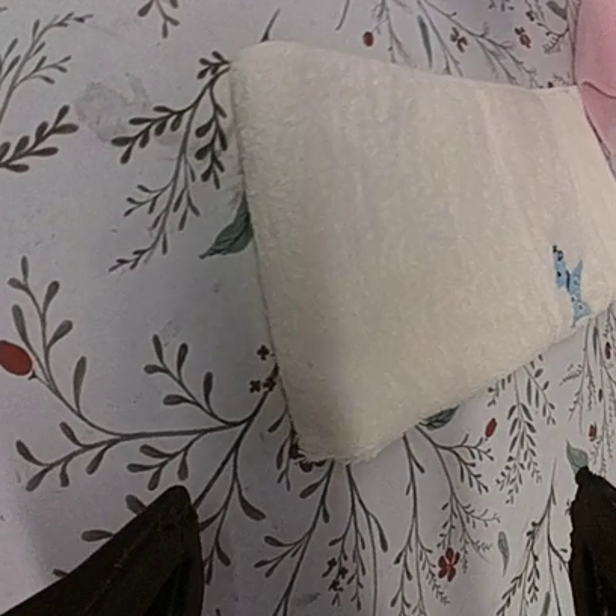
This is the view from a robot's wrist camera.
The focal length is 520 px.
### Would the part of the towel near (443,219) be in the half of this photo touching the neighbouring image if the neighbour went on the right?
yes

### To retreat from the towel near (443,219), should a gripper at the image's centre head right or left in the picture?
left

